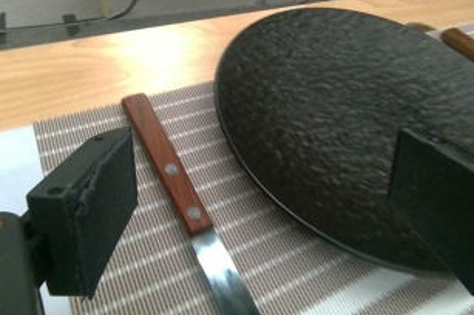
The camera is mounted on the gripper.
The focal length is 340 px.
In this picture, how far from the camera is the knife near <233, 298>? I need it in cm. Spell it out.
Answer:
fifteen centimetres
